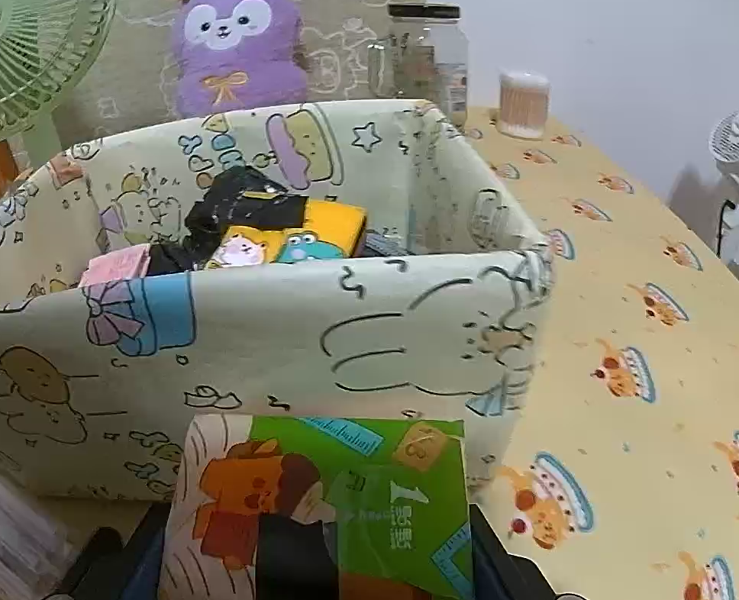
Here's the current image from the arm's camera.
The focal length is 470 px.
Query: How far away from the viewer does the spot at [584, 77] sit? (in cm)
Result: About 55.0 cm.
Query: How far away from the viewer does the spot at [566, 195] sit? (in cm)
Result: About 35.9 cm.
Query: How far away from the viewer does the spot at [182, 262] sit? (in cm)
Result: About 19.8 cm.
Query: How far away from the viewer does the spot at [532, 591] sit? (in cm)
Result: About 7.4 cm.
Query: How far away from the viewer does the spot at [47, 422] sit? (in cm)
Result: About 11.1 cm.
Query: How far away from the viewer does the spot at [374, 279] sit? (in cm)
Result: About 9.7 cm.
